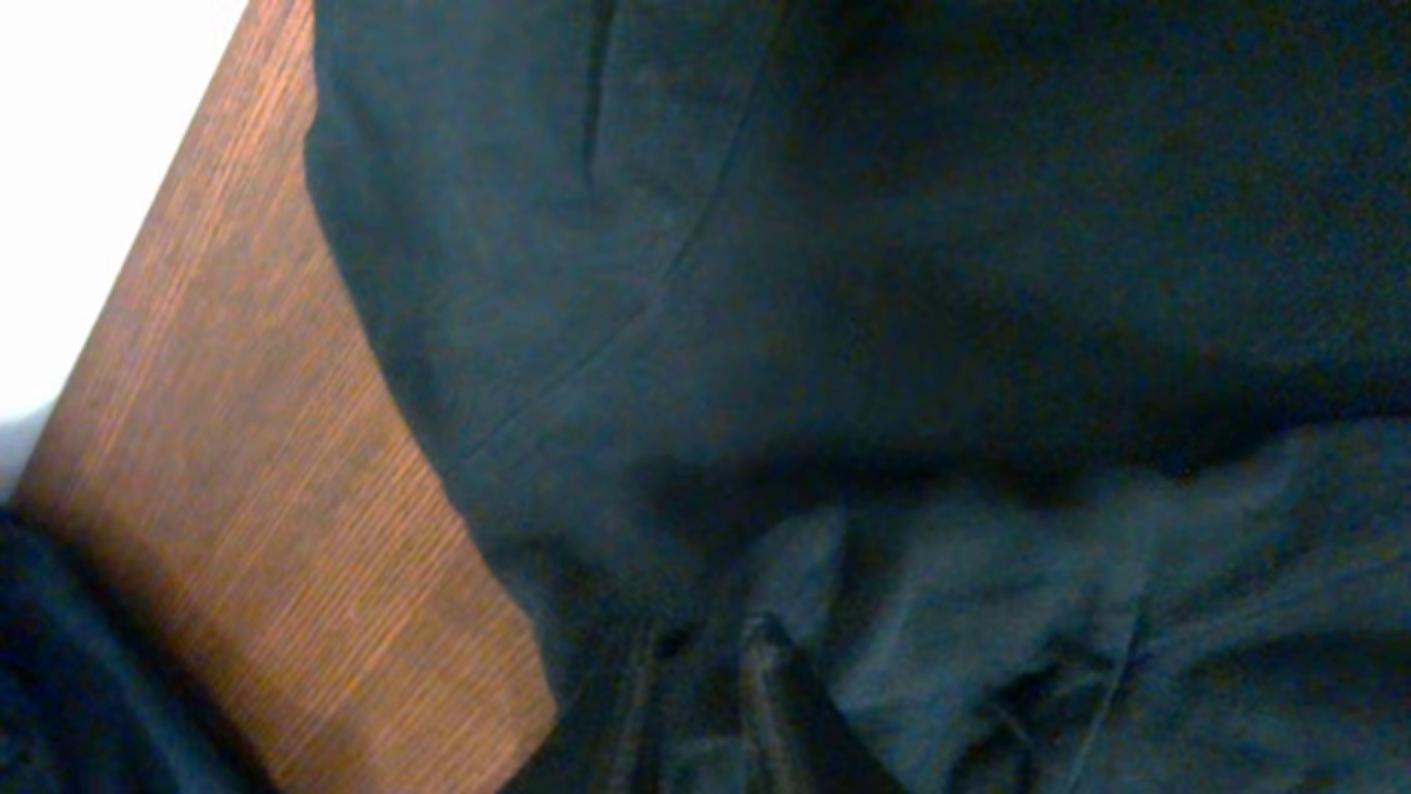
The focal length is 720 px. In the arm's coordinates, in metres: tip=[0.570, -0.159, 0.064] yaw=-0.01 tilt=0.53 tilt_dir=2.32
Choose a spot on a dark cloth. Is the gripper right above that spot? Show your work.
Dark cloth: pixel (885, 298)
Going straight down, the gripper lands at: (807, 539)
Error right in the image ≈ 0.015 m
Error up in the image ≈ 0.049 m
Image right, in the arm's axes = (cos(yaw), sin(yaw)) = (cos(-0.01), sin(-0.01)) = (1.000, -0.010)
Image up, in the arm's axes = (-sin(yaw), cos(yaw)) = (0.010, 1.000)
Move = error right · image right + error up · image up = 0.015 · (1.000, -0.010) + 0.049 · (0.010, 1.000) = (0.015, 0.049) m
New position = tip + move = (0.570, -0.159) + (0.015, 0.049) = (0.585, -0.110) m
Distance to move = √(0.015² + 0.049²) = 0.051 m
Lined up (within 0.02 m)? 0.051 ≥ 0.02, so no
